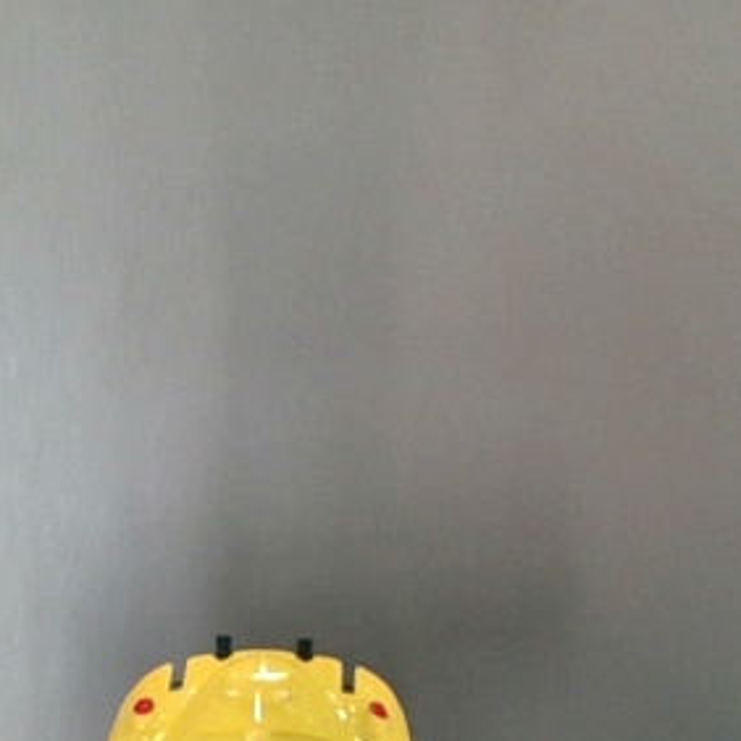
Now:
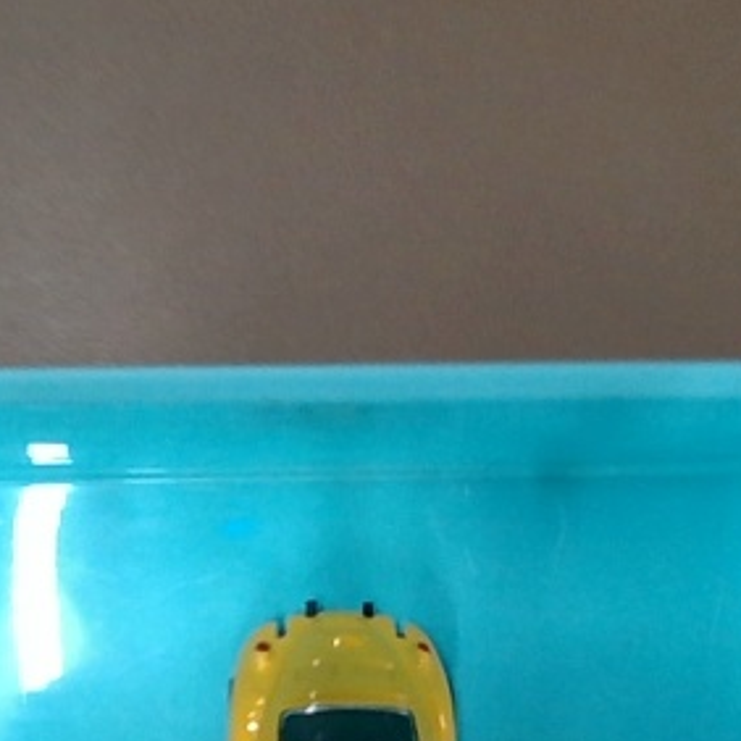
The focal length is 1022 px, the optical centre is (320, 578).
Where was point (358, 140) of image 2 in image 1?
[612, 687]
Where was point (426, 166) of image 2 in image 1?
[654, 704]
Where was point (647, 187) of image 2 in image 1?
out of view
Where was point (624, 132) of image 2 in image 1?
out of view
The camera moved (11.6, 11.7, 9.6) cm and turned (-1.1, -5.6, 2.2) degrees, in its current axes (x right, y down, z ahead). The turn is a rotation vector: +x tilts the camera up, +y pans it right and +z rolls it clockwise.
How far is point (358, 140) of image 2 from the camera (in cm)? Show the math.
In image 1: (612, 687)
Lens distortion: small
Without the rotation = (612, 687) rotated by (1.1, 5.6, -2.2) degrees = (727, 657)
Disparity in y = 657 − 140 = 517 px
Pixels from centre = 657 − 578 = 79 px
Depth = (focal length × move down − pixels from centre × move ahead) ÷ disparity = (1022 × 11.7 − 79 × 9.6) ÷ 517 = (11957.4 − 758.4) ÷ 517 = 11199 ÷ 517 = 21.7 cm
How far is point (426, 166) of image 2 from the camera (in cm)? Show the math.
In image 1: (654, 704)
Lens distortion: small
Without the rotation = (654, 704) rotated by (1.1, 5.6, -2.2) degrees = (772, 673)
Disparity in y = 673 − 166 = 507 px
Pixels from centre = 673 − 578 = 95 px
Depth = (focal length × move down − pixels from centre × move ahead) ÷ disparity = (1022 × 11.7 − 95 × 9.6) ÷ 507 = (11957.4 − 912) ÷ 507 = 11045.4 ÷ 507 = 21.8 cm
